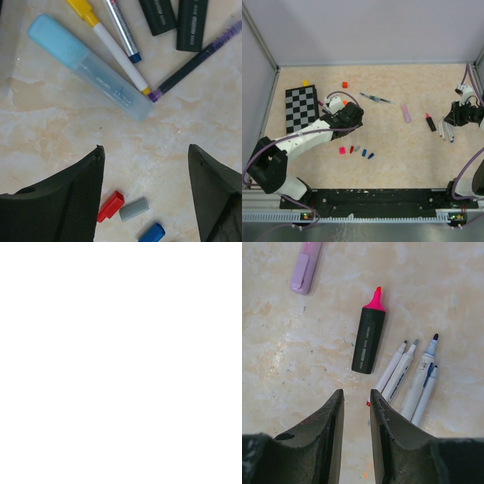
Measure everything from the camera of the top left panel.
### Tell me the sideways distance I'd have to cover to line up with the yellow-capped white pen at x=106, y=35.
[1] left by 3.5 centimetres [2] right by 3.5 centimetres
[1]

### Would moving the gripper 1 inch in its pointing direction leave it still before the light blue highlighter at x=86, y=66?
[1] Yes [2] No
[1]

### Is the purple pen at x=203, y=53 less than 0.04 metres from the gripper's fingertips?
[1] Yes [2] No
[2]

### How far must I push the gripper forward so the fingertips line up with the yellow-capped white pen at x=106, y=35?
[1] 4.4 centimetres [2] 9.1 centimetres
[2]

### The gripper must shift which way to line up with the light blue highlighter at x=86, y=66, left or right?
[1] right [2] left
[2]

